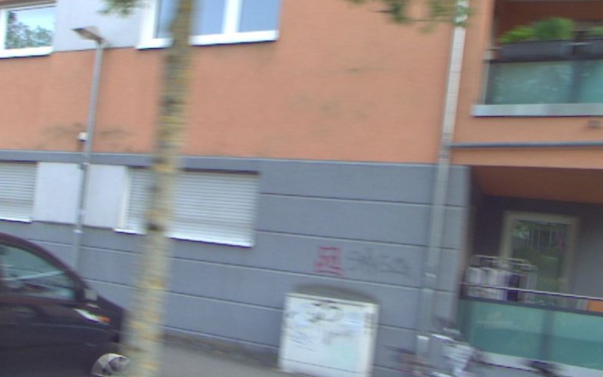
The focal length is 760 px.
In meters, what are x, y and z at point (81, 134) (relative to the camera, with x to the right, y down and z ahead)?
(-3.64, -0.85, 12.47)

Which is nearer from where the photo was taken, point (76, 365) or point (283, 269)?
point (76, 365)

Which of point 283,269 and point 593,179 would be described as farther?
point 283,269

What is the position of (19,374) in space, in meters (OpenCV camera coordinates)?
(-2.28, 1.43, 5.88)

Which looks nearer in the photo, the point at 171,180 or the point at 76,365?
the point at 171,180

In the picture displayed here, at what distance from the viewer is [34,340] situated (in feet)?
19.8

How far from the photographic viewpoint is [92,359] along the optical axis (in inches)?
261

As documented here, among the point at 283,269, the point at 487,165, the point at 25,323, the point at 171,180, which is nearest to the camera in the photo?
the point at 171,180

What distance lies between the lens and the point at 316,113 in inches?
413

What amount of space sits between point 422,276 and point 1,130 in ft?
27.0

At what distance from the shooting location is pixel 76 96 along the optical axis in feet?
41.7

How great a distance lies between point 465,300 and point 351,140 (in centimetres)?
244

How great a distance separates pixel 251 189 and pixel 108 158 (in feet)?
8.92

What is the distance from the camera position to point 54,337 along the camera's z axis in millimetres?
6101

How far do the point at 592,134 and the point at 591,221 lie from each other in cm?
305

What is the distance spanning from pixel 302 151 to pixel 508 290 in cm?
320

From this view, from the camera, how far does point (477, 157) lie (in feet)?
30.8

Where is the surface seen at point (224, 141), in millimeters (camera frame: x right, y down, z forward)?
(-1146, -643, 11172)

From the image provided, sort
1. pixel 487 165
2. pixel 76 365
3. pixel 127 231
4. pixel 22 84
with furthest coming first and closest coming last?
1. pixel 22 84
2. pixel 127 231
3. pixel 487 165
4. pixel 76 365

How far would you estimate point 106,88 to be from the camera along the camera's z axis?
1242cm

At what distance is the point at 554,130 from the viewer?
9037mm

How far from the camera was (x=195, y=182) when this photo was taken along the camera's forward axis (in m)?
11.4

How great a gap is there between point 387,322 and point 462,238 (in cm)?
138
